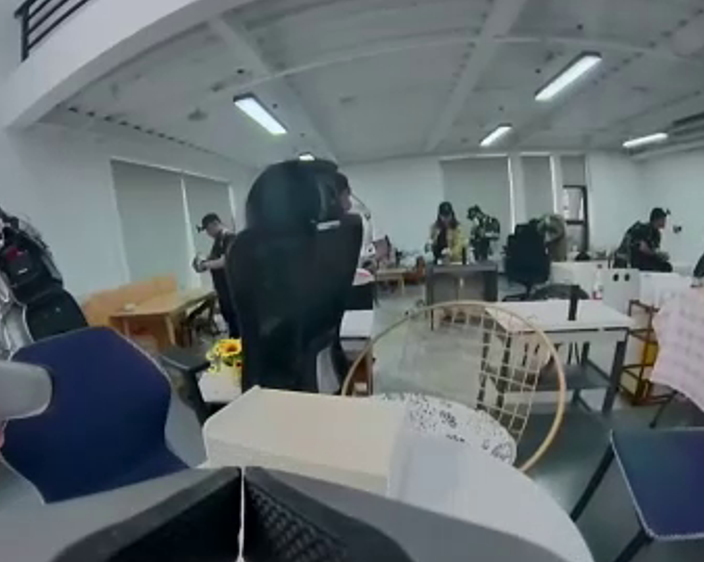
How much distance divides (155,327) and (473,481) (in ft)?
10.92

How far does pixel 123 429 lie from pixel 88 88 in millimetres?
3073

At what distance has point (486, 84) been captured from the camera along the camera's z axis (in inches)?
144.46

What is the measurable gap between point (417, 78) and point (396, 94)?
443mm

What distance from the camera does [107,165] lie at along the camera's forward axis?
2.73 metres

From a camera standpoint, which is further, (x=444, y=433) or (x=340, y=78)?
(x=340, y=78)

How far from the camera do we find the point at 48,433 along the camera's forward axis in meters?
0.43

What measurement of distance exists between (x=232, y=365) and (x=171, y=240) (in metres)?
3.79

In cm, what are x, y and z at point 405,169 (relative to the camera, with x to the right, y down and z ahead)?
(99.3, -197.4, 575.9)

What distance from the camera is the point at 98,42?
133.2 centimetres

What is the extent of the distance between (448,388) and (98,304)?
10.836ft

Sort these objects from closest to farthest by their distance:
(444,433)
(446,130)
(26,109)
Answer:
(444,433) < (26,109) < (446,130)

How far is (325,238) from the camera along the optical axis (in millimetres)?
820

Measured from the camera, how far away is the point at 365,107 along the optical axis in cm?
413.4

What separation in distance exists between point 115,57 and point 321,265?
2.06 m

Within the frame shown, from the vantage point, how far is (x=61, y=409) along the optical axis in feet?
1.55

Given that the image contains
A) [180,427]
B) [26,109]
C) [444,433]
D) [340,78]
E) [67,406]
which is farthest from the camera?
[340,78]

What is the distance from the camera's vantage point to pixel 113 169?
288.2cm

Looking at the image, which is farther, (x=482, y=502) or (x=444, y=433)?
(x=444, y=433)

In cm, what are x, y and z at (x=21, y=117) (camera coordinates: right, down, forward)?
(-245.1, -145.9, 148.4)

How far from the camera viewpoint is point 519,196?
564.6 centimetres

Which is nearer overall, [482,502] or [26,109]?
[482,502]

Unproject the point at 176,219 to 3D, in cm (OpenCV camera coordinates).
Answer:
(-252.6, -98.0, 413.0)
